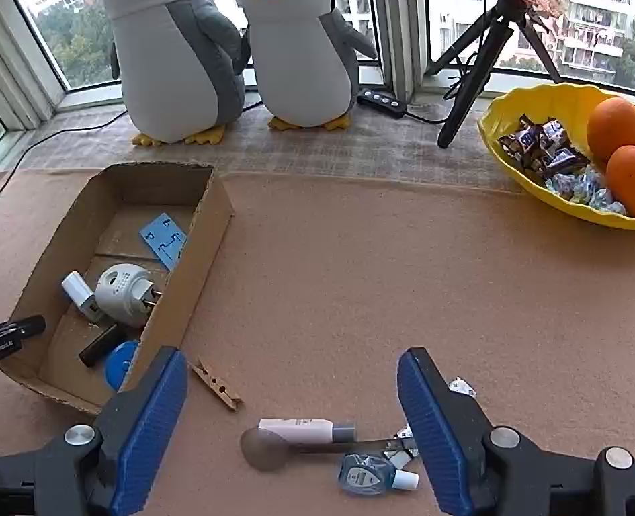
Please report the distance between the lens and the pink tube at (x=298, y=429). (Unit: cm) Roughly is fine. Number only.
28
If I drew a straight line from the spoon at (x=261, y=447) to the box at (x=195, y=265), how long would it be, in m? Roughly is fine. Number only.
0.17
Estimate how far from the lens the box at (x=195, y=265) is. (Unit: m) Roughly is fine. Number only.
0.37
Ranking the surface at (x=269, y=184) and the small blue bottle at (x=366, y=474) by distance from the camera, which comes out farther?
surface at (x=269, y=184)
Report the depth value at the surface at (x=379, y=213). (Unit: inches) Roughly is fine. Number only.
16
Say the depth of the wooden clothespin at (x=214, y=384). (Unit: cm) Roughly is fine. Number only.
32
